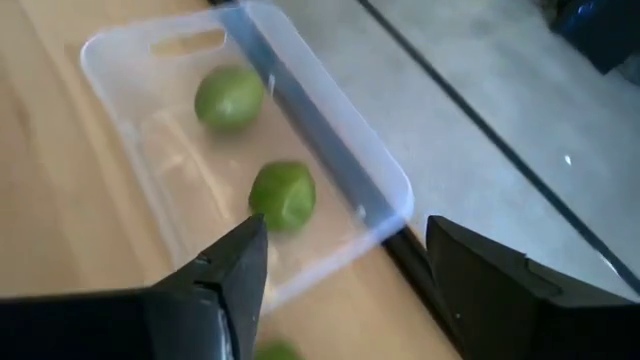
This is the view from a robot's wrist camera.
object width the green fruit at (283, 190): 1.9 inches
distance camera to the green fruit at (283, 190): 8.8 inches
